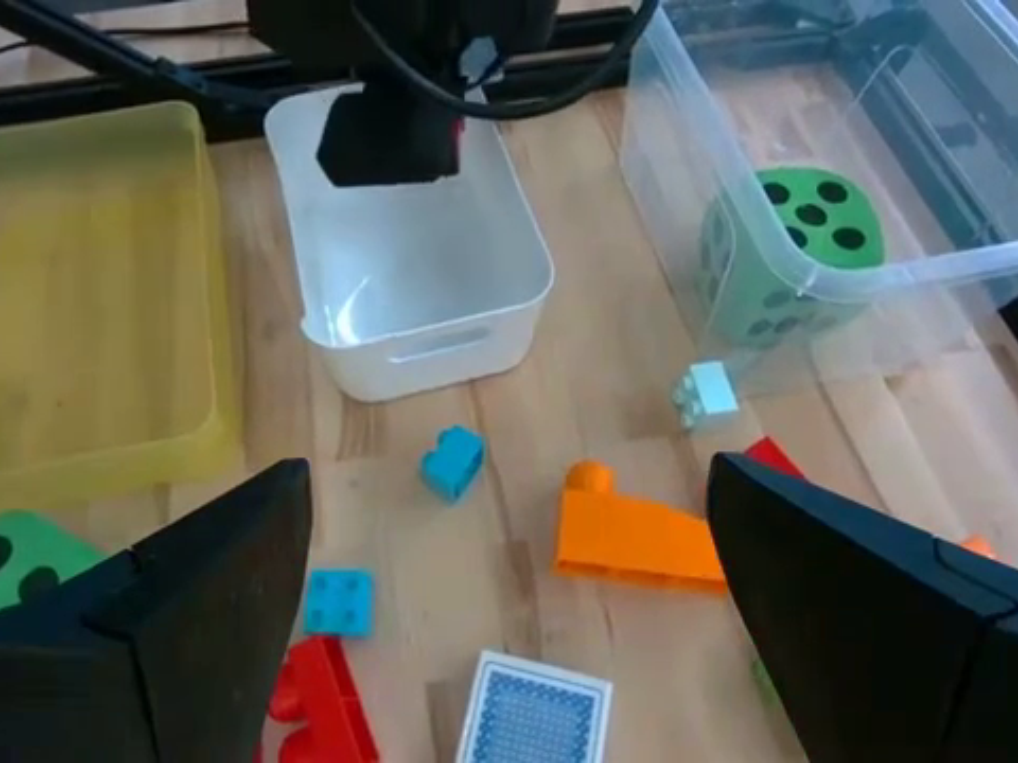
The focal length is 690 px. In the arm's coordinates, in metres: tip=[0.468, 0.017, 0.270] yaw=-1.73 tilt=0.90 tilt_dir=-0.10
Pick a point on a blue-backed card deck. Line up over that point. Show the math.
Blue-backed card deck: at (537, 717)
Spot straight below the gripper: (523, 690)
Error right in the picture: about 0.006 m
Error up in the picture: about -0.012 m
Picture right, in the arm's axes = (cos(yaw), sin(yaw)) = (cos(-1.73), sin(-1.73)) = (-0.159, -0.987)
Picture up, in the arm's axes = (-sin(yaw), cos(yaw)) = (0.987, -0.159)
Move = error right * picture right + error up * picture up = 0.006 * (-0.159, -0.987) + (-0.012) * (0.987, -0.159) = (-0.013, -0.004) m
Goal = tip + move = (0.468, 0.017) + (-0.013, -0.004) = (0.455, 0.013) m
Distance to move = sqrt((-0.013)^2 + (-0.004)^2) = 0.014 m
Lined up to begin with (within 0.02 m)? 0.014 < 0.02, so yes
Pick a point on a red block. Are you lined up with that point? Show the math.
Red block: at (317, 698)
Spot straight below the gripper: (523, 690)
Error right in the picture: about -0.096 m
Error up in the picture: about -0.004 m
Picture right, in the arm's axes = (cos(yaw), sin(yaw)) = (cos(-1.73), sin(-1.73)) = (-0.159, -0.987)
Picture up, in the arm's axes = (-sin(yaw), cos(yaw)) = (0.987, -0.159)
Move = error right * picture right + error up * picture up = -0.096 * (-0.159, -0.987) + (-0.004) * (0.987, -0.159) = (0.011, 0.095) m
Goal = tip + move = (0.468, 0.017) + (0.011, 0.095) = (0.479, 0.112) m
Distance to move = sqrt(0.011^2 + 0.095^2) = 0.096 m
Lined up (within 0.02 m)? 0.096 >= 0.02, so no
